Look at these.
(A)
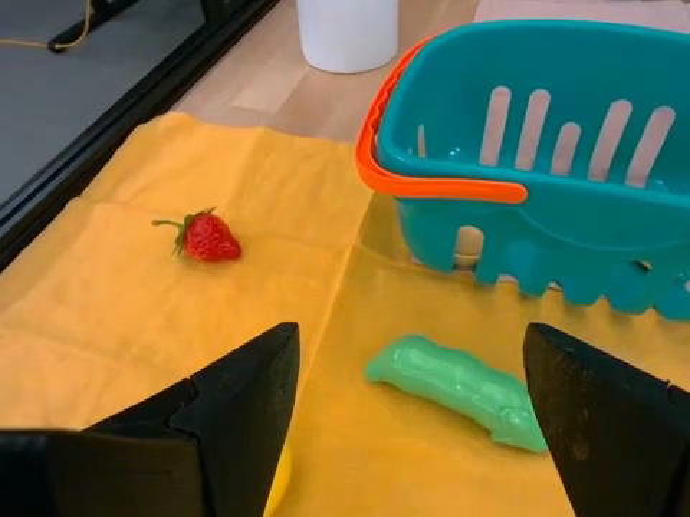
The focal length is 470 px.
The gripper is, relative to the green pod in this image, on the left.
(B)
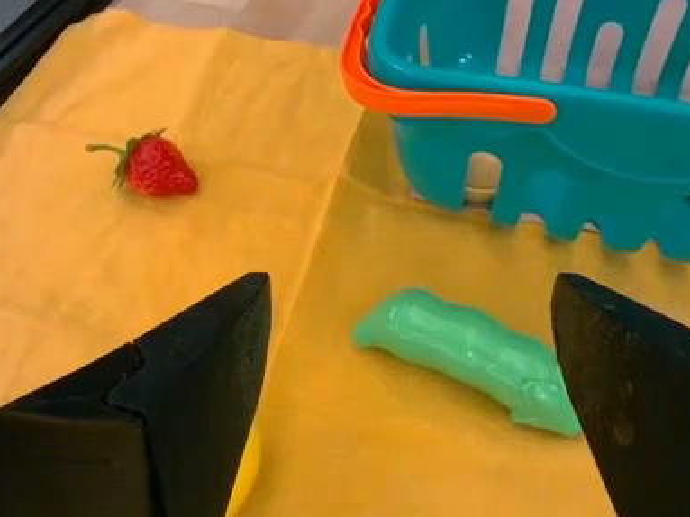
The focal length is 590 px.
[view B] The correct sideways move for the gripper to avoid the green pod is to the left.
